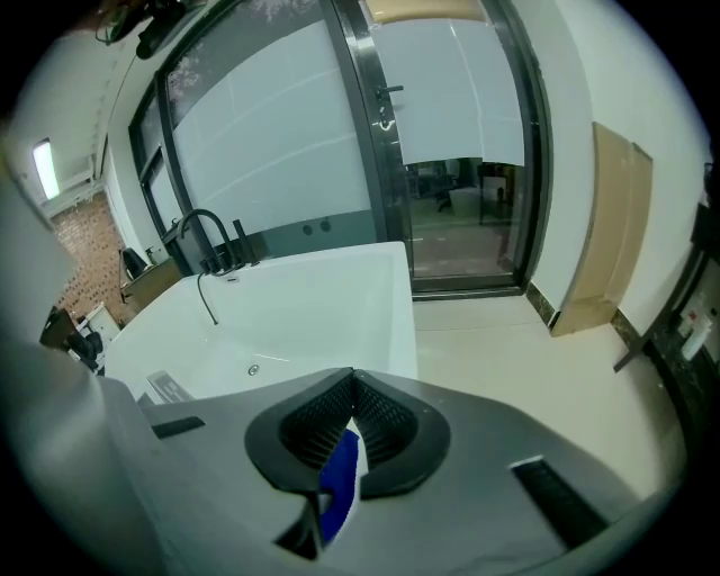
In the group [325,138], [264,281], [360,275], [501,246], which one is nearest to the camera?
[360,275]

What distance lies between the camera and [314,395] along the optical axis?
0.235ft

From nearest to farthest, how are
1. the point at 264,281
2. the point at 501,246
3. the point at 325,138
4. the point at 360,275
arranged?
the point at 360,275
the point at 264,281
the point at 325,138
the point at 501,246

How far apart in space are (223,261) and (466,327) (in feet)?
4.067

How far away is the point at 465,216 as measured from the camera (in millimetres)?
762

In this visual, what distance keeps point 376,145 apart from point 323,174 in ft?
1.015

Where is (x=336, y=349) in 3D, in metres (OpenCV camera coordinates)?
(-0.087, 0.245, 0.644)

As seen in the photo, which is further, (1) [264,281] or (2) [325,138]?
(2) [325,138]

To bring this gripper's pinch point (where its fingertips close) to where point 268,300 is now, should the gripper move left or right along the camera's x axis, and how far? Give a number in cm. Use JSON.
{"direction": "left", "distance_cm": 34.9}

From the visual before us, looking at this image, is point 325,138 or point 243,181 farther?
point 243,181

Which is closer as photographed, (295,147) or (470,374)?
(470,374)

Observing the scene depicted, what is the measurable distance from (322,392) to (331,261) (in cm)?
43.8

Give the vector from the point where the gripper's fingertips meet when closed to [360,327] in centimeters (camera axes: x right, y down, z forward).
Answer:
(1.2, 8.7, 46.7)

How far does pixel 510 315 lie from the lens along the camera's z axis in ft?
2.560

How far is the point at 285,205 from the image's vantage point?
92.8cm

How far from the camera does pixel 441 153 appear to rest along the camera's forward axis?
0.611 meters

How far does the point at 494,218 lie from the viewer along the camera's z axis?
72.5cm

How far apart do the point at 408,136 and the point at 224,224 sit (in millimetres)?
1387

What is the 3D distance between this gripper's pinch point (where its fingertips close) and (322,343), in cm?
58.3

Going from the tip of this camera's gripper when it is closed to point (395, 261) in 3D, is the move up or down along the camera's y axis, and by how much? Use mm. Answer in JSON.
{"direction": "up", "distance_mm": 115}

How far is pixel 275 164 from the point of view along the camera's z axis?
31.11 inches

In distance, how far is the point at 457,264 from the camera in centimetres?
92.8

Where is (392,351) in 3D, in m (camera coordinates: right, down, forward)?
(0.043, 0.083, 0.210)

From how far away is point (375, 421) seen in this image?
0.080 metres

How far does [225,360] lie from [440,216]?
1.392 meters

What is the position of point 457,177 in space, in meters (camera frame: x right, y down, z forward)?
(0.469, -0.525, 0.664)

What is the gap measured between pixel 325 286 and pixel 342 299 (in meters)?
0.069
